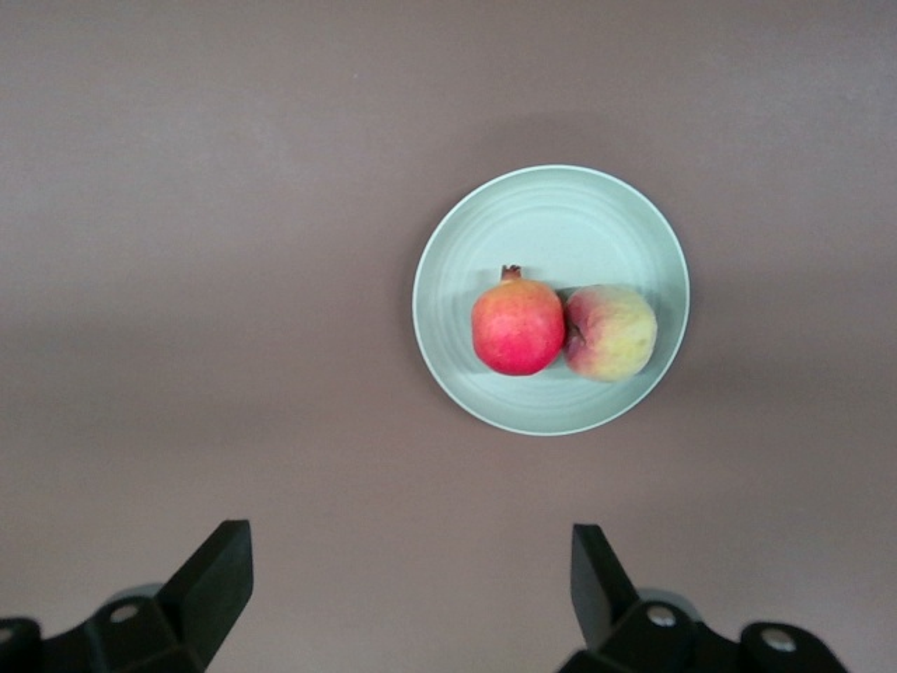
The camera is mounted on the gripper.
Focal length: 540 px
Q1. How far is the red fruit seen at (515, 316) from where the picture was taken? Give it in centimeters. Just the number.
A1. 40.5

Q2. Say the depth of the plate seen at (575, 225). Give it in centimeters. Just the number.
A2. 45.0

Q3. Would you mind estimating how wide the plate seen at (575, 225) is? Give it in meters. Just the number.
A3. 0.226

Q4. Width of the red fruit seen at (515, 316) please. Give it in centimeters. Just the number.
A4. 7.3

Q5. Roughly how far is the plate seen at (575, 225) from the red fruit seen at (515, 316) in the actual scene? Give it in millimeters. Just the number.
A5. 105

